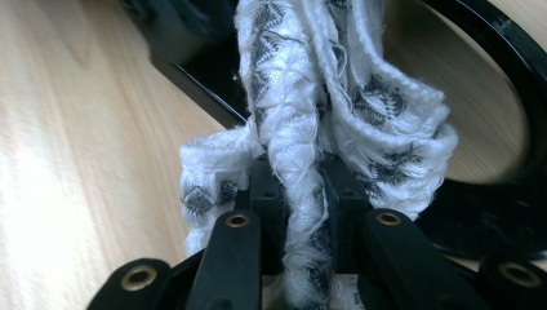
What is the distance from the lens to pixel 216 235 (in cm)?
6.4

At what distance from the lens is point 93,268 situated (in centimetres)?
9.2

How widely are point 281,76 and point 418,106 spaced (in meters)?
0.044

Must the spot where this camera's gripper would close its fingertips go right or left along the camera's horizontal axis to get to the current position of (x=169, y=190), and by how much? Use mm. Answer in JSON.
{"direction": "left", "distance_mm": 49}

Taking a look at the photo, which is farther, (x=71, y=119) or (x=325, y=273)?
(x=71, y=119)

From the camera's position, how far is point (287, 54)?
0.088 meters

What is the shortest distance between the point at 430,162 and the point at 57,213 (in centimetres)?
12.6

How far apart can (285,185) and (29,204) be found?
90mm

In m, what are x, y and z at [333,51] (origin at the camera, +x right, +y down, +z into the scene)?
(0.020, -0.034, 0.091)

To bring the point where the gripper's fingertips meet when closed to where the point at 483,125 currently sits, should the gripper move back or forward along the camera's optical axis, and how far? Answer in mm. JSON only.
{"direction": "forward", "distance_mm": 68}

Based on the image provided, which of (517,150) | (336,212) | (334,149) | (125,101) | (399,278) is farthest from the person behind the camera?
(517,150)

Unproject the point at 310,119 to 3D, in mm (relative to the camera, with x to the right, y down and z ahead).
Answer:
(12, -11, 88)

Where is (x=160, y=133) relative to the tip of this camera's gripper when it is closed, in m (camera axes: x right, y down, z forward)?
(-0.058, -0.016, 0.009)

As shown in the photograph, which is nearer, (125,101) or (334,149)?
(334,149)

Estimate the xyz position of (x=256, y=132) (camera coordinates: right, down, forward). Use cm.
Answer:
(-0.6, -0.7, 9.4)

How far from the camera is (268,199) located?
0.247ft

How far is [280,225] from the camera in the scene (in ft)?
0.251

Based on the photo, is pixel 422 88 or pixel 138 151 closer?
pixel 422 88

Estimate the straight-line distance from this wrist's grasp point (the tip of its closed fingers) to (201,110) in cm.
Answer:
5.5

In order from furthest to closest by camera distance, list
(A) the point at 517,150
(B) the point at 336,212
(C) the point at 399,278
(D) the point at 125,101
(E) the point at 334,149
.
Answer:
(A) the point at 517,150, (D) the point at 125,101, (E) the point at 334,149, (B) the point at 336,212, (C) the point at 399,278

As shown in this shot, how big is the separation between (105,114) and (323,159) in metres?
0.095

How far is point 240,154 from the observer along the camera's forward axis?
0.093 meters

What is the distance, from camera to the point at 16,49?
0.125m

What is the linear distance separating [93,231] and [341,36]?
0.108 metres

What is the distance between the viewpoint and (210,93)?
0.402 ft

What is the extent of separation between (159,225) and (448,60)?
0.226 meters

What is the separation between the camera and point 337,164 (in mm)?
90
